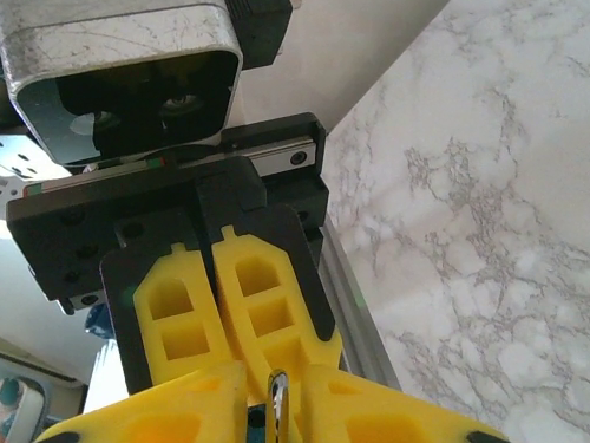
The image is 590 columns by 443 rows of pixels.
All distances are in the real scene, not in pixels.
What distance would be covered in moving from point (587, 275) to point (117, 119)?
0.964 ft

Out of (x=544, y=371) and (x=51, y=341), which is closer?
(x=544, y=371)

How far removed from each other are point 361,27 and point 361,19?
1.1 cm

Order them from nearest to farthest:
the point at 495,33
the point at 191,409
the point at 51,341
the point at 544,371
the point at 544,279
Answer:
the point at 191,409 → the point at 544,371 → the point at 544,279 → the point at 495,33 → the point at 51,341

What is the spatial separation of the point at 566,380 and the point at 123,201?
0.867 feet

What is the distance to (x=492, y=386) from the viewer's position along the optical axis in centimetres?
30.0

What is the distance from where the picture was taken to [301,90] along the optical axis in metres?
0.673

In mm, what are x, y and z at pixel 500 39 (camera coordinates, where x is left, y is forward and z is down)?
(-202, 457, -178)

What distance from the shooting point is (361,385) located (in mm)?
80

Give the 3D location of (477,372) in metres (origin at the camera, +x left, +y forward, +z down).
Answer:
(-0.119, 0.313, 0.099)

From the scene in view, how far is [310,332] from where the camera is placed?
0.120 metres

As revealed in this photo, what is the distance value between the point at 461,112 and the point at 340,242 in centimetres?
17.6

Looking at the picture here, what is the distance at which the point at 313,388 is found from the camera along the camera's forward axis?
0.079 m

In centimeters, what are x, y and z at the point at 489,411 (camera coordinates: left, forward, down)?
(-11.9, 29.5, 11.7)

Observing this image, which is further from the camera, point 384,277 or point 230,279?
point 384,277

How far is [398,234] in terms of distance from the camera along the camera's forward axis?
1.430 ft

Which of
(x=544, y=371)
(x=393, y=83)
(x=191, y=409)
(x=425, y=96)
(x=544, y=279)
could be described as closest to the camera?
(x=191, y=409)

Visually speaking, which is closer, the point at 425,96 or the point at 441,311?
the point at 441,311

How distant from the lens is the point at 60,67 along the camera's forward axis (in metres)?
0.073

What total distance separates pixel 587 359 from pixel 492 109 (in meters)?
0.234

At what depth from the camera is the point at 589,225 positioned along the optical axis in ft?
0.993

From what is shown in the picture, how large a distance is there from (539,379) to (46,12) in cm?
30.6

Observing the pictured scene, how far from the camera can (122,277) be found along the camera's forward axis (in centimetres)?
11.6
